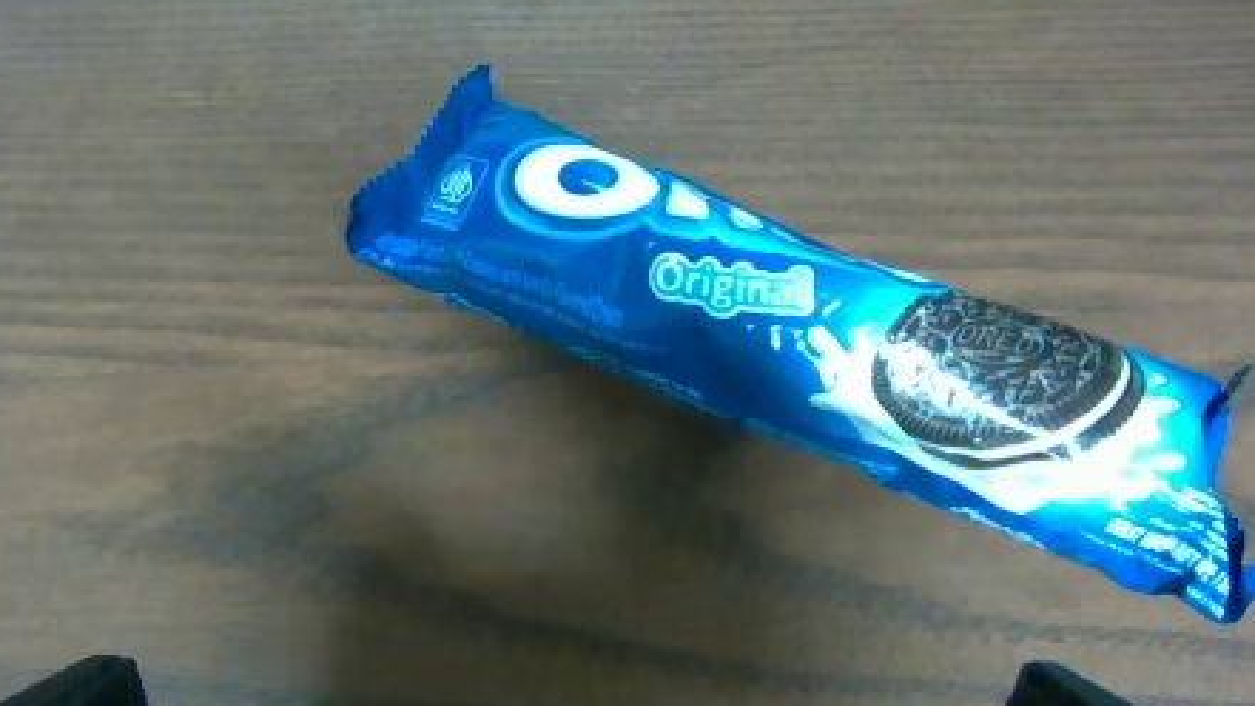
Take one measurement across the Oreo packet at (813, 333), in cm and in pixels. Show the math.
Actual size ≈ 17.1 cm
Opposite edges: (404, 159), (1224, 508)
Size in pixels = √((1224 − 404)² + (508 − 159)²) = 891 px
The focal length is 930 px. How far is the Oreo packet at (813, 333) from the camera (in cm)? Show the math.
Distance = focal length × actual size ÷ size in pixels = 930 × 17.1 ÷ 891 = 17.8 cm
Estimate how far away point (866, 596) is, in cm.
19.6
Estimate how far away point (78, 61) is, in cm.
25.1
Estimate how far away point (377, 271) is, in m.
0.226
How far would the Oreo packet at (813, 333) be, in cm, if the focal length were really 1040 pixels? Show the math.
Distance = focal length × actual size ÷ size in pixels = 1040 × 17.1 ÷ 891 = 20.0 cm
